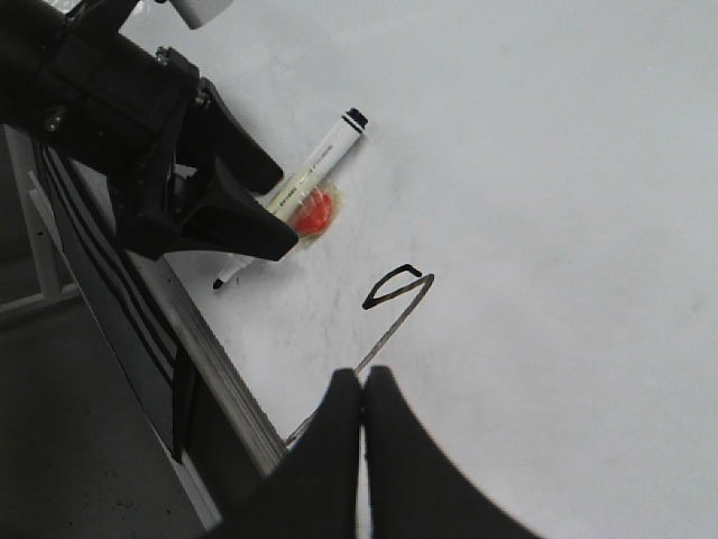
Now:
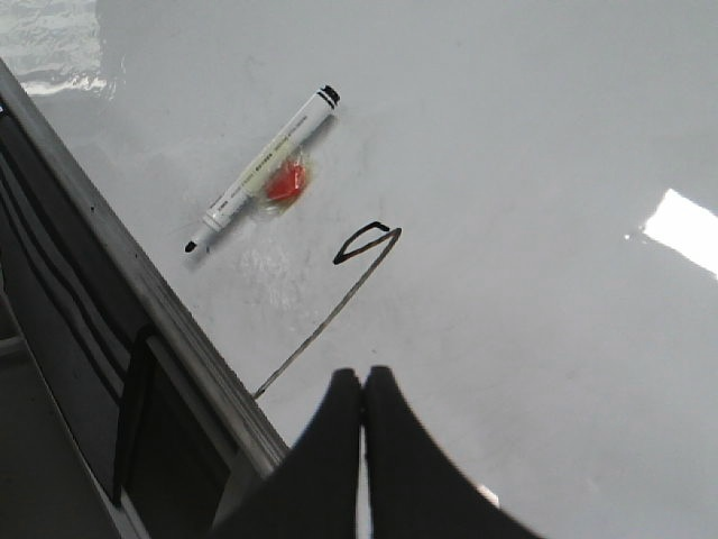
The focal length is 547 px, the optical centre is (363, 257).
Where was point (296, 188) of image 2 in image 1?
[324, 220]
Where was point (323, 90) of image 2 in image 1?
[348, 114]
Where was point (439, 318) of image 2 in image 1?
[472, 381]
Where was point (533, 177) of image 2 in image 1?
[582, 227]
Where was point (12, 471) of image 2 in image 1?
[90, 402]
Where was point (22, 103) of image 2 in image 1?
hidden
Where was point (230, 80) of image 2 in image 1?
[254, 85]
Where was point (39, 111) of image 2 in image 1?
hidden
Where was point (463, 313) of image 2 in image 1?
[498, 379]
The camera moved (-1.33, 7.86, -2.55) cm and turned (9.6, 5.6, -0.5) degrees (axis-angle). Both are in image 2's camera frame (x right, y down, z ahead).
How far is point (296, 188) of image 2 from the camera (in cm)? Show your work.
In image 1: (324, 220)
Lens distortion: small
With the camera's turn undone = (324, 220) rotated by (-9.6, -5.6, 0.5) degrees = (269, 311)
Parallax in y = 311 - 188 = 123 px
Pixels from centre = 311 - 257 = 54 px
Depth = (focal length * move down - pixels from centre * move ahead) / parallax = (547 * 7.86 - 54 * (-2.55)) / 123 = (4299.42 - (-137.7)) / 123 = 4437.12 / 123 = 36.1 cm
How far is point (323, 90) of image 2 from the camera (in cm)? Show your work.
In image 1: (348, 114)
Lens distortion: small
With the camera's turn undone = (348, 114) rotated by (-9.6, -5.6, 0.5) degrees = (296, 208)
Parallax in y = 208 - 90 = 118 px
Pixels from centre = 208 - 257 = -49 px
Depth = (focal length * move down - pixels from centre * move ahead) / parallax = (547 * 7.86 - (-49) * (-2.55)) / 118 = (4299.42 - 124.95) / 118 = 4174.47 / 118 = 35.4 cm
